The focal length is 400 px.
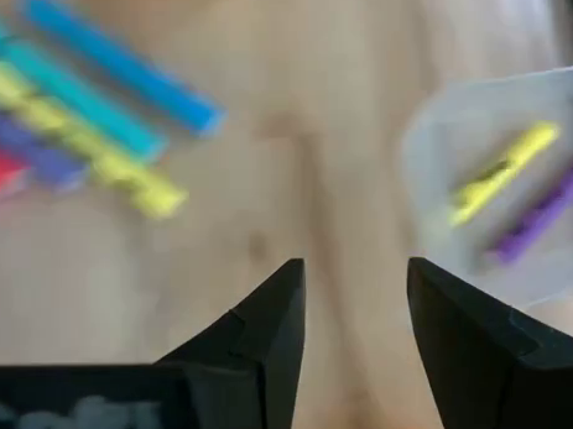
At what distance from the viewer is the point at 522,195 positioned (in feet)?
0.921

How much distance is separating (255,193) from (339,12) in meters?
0.135

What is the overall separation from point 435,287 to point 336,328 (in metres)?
0.184

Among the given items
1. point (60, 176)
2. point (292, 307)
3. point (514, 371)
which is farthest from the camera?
point (60, 176)

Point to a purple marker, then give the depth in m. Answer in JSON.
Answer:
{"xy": [547, 205], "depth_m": 0.274}

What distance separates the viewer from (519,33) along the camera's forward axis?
0.946ft

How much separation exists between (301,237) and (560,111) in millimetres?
222

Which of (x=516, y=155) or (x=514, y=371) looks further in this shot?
(x=516, y=155)

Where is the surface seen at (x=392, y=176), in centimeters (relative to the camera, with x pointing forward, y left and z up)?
(26.8, -7.2, 2.6)

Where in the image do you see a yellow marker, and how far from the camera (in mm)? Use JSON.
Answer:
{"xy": [501, 176], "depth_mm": 276}

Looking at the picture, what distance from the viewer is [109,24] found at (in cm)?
24.9

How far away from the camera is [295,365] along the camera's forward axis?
88mm

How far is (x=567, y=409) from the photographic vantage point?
4.5 centimetres

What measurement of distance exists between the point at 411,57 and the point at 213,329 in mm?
263

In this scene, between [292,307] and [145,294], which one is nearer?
[292,307]

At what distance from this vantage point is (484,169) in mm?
279

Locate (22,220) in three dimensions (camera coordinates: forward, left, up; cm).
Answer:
(23.7, 14.5, -0.3)

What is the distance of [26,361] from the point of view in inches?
9.20

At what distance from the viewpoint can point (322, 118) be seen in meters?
0.264
